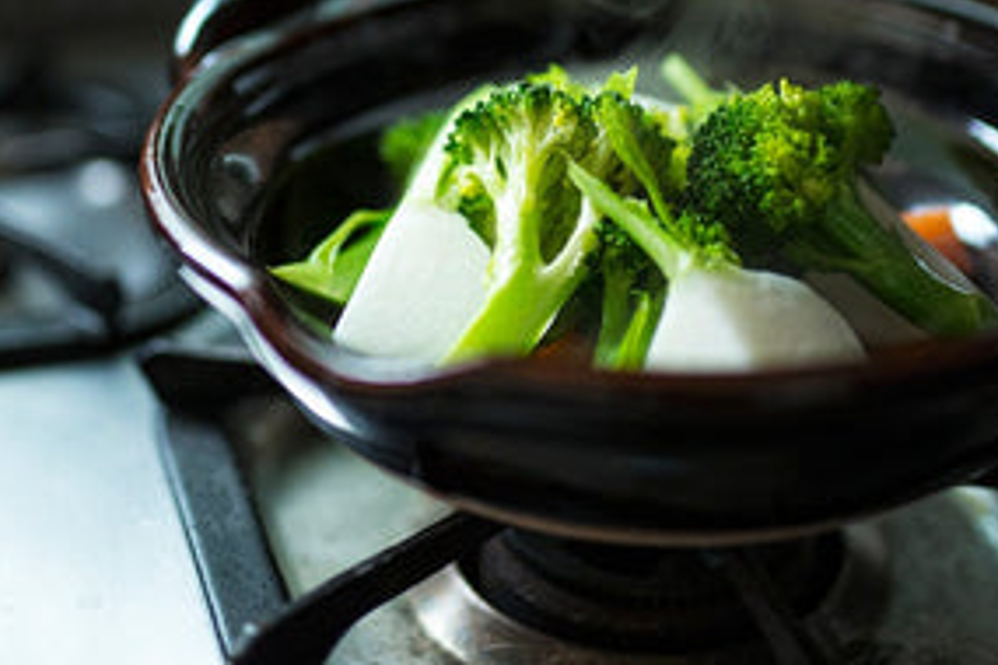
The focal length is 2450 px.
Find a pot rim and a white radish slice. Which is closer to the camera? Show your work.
Pot rim: pixel (667, 390), depth ≈ 50.1 cm
White radish slice: pixel (747, 323), depth ≈ 55.7 cm
Comparison: 50.1 < 55.7
Closer: pot rim
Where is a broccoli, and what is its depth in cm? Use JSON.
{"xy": [821, 197], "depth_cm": 60.5}
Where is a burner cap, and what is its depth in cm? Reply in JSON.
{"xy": [642, 589], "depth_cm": 60.0}
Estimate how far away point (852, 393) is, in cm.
50.4
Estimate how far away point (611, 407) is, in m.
0.501
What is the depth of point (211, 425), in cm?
66.4
